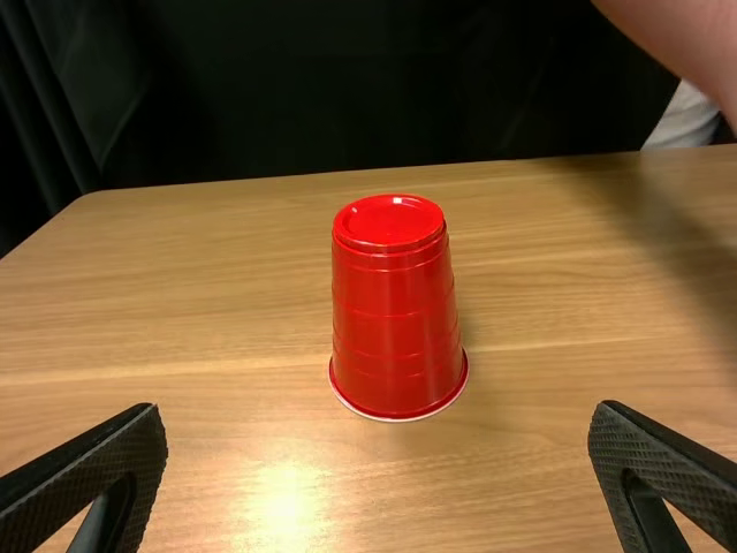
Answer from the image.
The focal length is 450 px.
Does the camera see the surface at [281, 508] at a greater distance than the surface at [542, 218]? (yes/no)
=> no
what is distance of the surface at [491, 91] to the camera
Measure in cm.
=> 60.3 cm
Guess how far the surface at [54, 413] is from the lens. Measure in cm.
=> 29.6 cm
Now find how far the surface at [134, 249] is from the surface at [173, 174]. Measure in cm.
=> 25.3 cm
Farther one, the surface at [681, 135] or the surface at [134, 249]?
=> the surface at [681, 135]
